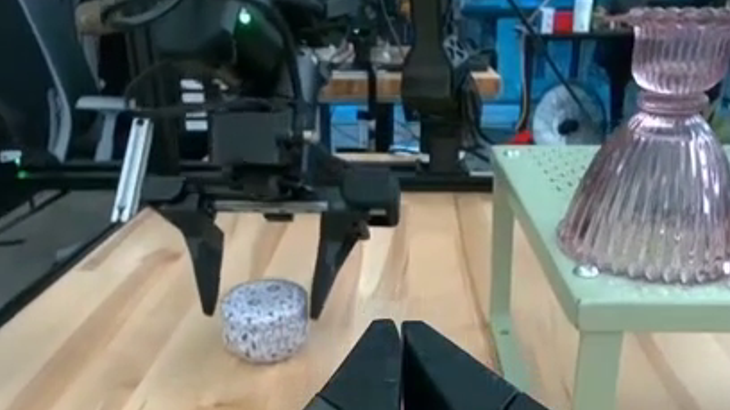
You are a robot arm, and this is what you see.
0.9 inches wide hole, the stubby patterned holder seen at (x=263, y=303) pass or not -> No.
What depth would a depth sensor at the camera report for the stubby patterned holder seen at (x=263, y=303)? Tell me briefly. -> About 15.6 inches from the camera.
